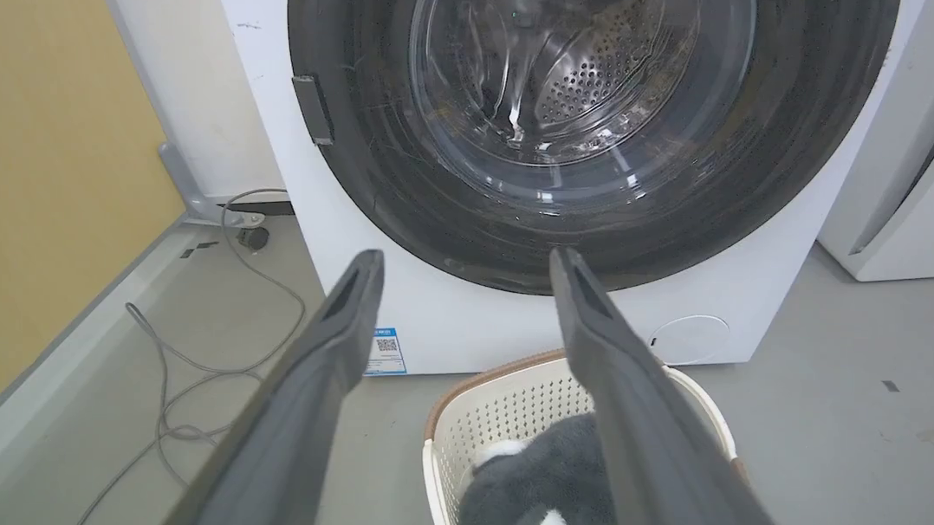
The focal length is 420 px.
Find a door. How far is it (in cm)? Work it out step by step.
Pixel: (376, 107)
Edge pixels: (302, 115), (859, 115)
Size in pixels = 859 − 302 = 557 px
Real size ≈ 47.8 cm
Distance from the camera = focal length × real size / size in pixels = 420 × 47.8 / 557 = 36.0 cm
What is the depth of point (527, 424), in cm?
56.6
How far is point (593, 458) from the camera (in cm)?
43.3
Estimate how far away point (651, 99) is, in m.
0.441
